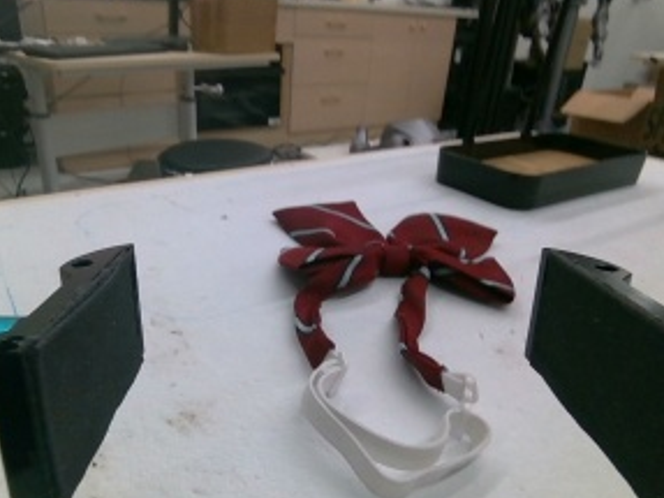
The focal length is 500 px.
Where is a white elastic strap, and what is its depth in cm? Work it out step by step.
Location: (394, 466)
Edge pixels: (303, 399), (459, 469)
Apparent span = sqrt((459 - 303)^2 + (469 - 399)^2) = 171 px
Actual span: about 5.7 cm
Distance = focal length * actual span / apparent span = 500 * 5.7 / 171 = 16.7 cm
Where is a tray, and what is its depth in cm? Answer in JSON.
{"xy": [544, 158], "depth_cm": 52.0}
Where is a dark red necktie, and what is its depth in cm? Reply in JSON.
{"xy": [433, 249], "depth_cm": 29.1}
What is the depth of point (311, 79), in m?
2.93
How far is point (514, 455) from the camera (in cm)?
17.4
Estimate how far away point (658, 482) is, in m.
0.07
